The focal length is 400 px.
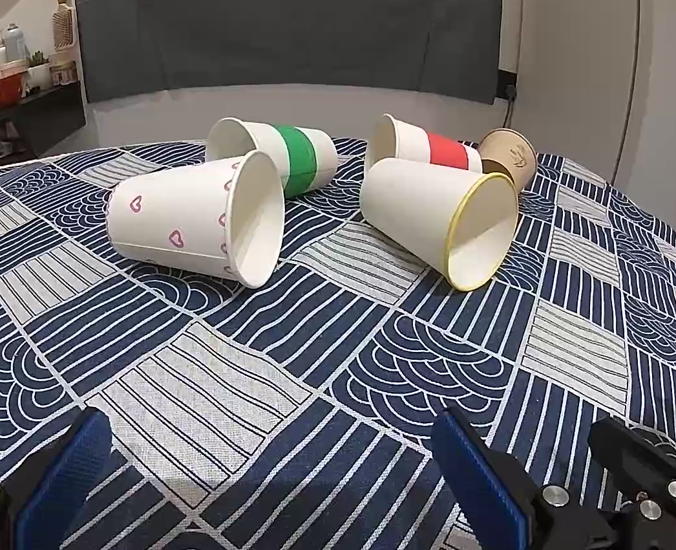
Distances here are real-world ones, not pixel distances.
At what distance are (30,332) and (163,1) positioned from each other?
96.3 cm

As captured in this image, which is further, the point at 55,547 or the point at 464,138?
the point at 464,138

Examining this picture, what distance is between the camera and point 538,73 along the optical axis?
2.978 feet

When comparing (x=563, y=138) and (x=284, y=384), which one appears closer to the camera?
(x=284, y=384)

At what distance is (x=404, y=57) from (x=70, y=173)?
882 mm

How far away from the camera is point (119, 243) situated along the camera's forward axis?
20.2cm

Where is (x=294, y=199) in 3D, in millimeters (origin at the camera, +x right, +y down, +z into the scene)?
(-35, -62, 321)

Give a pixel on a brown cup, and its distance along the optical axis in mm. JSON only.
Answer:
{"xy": [510, 153], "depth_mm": 340}

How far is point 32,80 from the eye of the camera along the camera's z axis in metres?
0.706

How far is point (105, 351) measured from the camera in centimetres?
16.4

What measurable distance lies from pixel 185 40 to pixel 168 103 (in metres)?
0.178

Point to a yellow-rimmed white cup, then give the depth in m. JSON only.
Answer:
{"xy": [442, 221], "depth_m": 0.208}

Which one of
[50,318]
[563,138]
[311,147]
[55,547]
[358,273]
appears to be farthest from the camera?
[563,138]

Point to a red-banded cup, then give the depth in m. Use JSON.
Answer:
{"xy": [432, 150], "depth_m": 0.305}

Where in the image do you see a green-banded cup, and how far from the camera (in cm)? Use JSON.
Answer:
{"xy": [293, 156], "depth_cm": 28.1}

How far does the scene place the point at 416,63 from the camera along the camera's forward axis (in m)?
0.953

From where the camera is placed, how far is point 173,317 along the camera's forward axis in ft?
0.625

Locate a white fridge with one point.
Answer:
(620, 92)

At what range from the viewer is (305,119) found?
99.7 cm

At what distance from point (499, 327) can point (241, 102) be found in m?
0.932

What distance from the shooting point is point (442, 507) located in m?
0.123

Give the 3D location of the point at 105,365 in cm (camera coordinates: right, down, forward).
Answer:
(-10.6, 4.1, 15.7)
